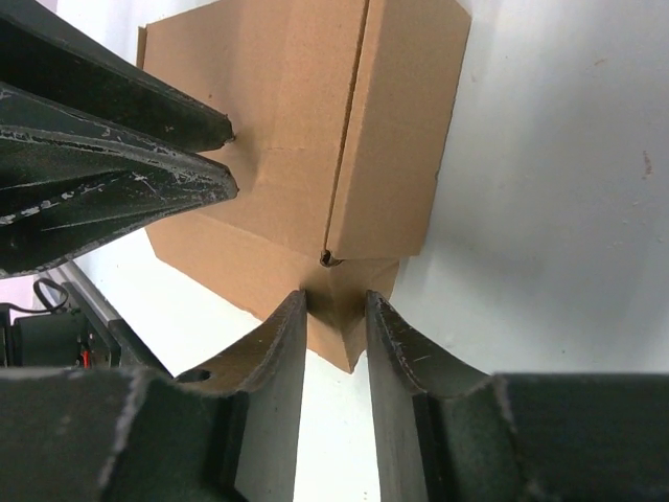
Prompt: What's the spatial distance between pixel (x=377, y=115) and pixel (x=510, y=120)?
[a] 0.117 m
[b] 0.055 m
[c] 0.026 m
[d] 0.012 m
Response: b

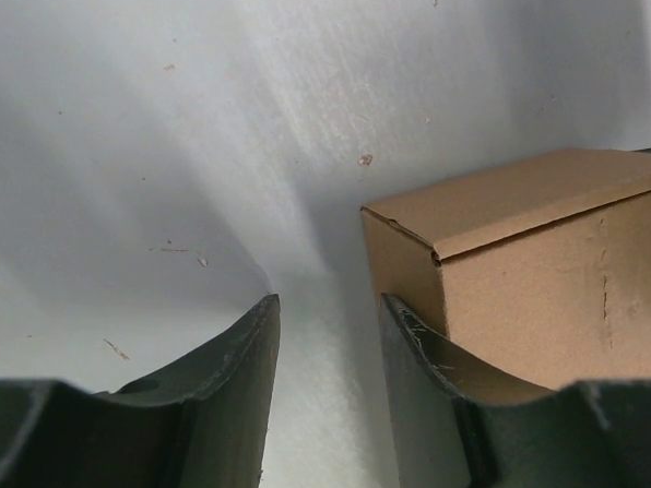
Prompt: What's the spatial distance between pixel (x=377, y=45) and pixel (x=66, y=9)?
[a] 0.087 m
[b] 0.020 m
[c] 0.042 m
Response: a

